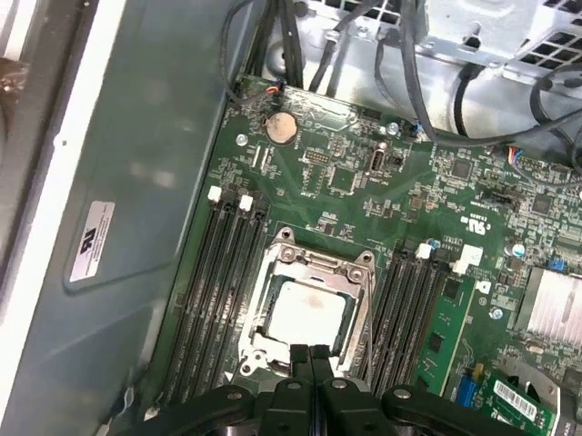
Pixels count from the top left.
**Question:** Kindly provide the distance between the cpu cover at <318, 262> and the surface at <412, 20>. Round it. Say it as you would aloud.
**Answer:** fourteen centimetres

**Question:** need distance the surface at <500, 261> to the surface at <139, 84>
Round it. Say it as you would aloud.
**Answer:** twenty-four centimetres

**Question:** Camera distance of the cpu cover at <318, 262>? Round it. Say it as you would aloud.
**Answer:** twenty-three centimetres

**Question:** From where this photo was taken, how far away is the surface at <139, 84>? Round it. Say it as you would aloud.
**Answer:** thirteen centimetres

**Question:** I'm trying to figure out if the surface at <174, 84> or the surface at <174, 372> is closer to the camera. Which?
**Answer:** the surface at <174, 84>

**Question:** With the surface at <115, 162> as zero, what's the depth of the surface at <500, 261>? Round it. Say it as you would aloud.
**Answer:** eleven centimetres

